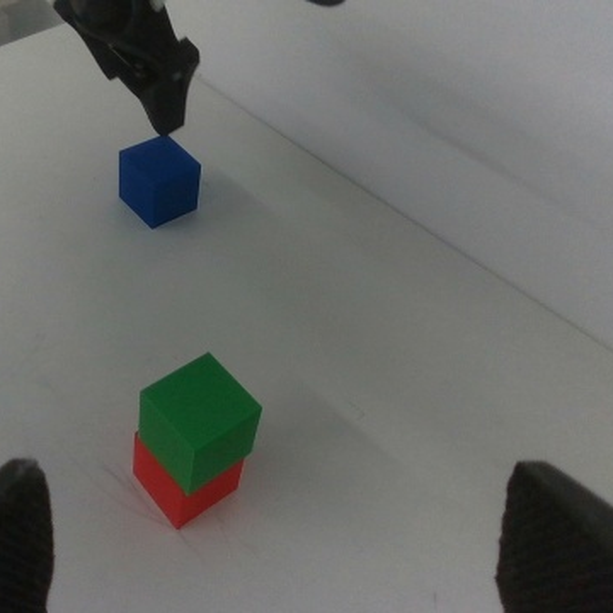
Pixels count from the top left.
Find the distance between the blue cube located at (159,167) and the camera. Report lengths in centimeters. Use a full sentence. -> The blue cube located at (159,167) appears at a camera distance of 63.6 centimeters.
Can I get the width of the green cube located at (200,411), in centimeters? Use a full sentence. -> The physical width of the green cube located at (200,411) comes out to 6.7 centimeters.
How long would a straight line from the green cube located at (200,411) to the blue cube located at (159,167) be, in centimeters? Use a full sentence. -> A straight line from the green cube located at (200,411) to the blue cube located at (159,167) would be 27.6 centimeters long.
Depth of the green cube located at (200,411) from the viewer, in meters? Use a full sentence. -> The distance from the camera to the green cube located at (200,411) is 0.426 meters.
